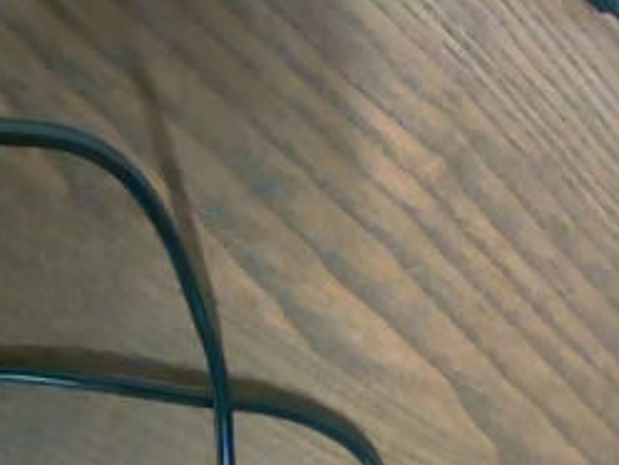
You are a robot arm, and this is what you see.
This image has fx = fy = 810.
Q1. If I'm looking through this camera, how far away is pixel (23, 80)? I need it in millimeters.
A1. Around 185 millimeters.

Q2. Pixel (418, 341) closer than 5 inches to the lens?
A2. No.

